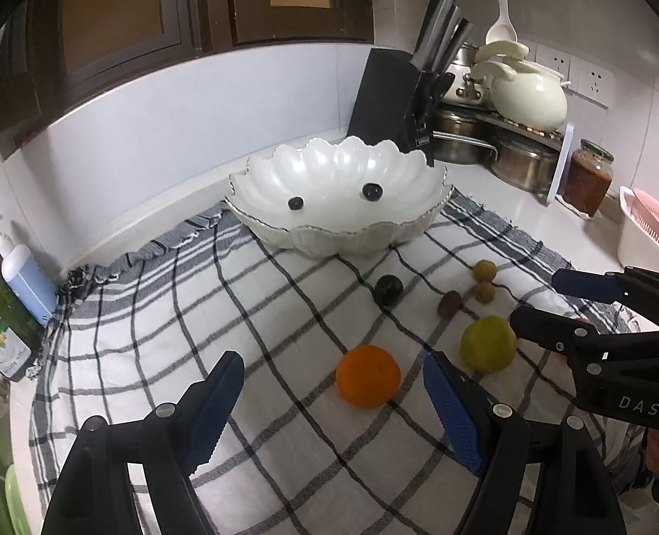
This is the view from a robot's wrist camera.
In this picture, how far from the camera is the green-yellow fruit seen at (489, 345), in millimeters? Roughly 175 mm from the viewpoint.
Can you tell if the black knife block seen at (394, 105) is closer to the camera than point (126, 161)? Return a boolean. False
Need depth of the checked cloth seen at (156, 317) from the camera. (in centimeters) It's roughly 26.1 cm from the lens.
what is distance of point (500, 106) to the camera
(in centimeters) 37.5 cm or so.
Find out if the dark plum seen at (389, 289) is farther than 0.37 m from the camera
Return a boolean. False
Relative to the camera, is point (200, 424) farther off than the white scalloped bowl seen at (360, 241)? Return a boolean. False
